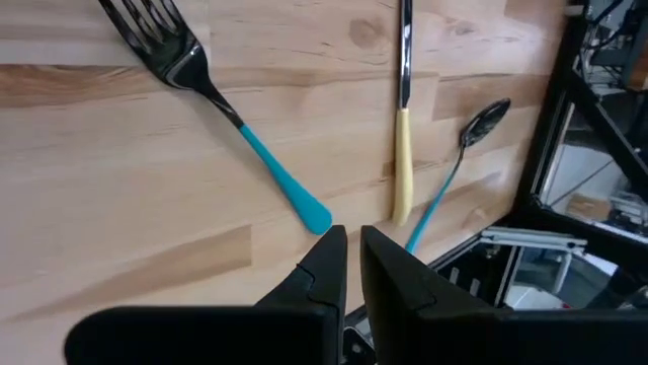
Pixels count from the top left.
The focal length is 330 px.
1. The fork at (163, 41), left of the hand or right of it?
left
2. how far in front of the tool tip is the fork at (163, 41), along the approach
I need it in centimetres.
about 6.0 cm
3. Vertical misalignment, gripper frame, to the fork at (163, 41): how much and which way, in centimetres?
up: 6.6 cm
